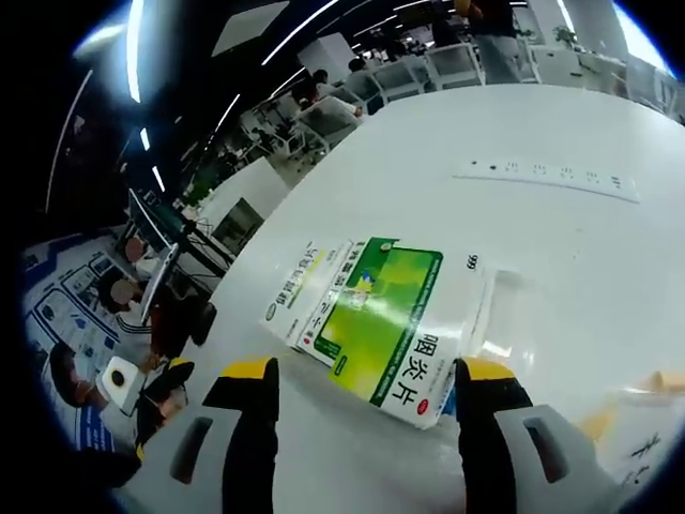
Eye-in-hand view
Relative to the spot at pixel [535, 124], the spot at pixel [355, 94] is further back by 192 centimeters.
Relative to the spot at pixel [407, 345], the spot at pixel [286, 414] is further back by 7 centimeters.
Relative to the green medicine box at pixel [391, 321], the spot at pixel [452, 202] is further back by 13 centimeters.
Relative to the spot at pixel [405, 232], the spot at pixel [237, 266] is further back by 21 centimeters.
Between the spot at pixel [405, 232] and the green medicine box at pixel [391, 321], the distance is 16 centimeters.
The actual distance between the spot at pixel [237, 266] and the spot at pixel [407, 345] is close to 50 centimeters.
The 3D distance between the spot at pixel [286, 414] and the spot at pixel [535, 124] comes to 61 centimeters.
The segment joining the spot at pixel [452, 202] and the spot at pixel [355, 94] has a length of 274 centimeters.
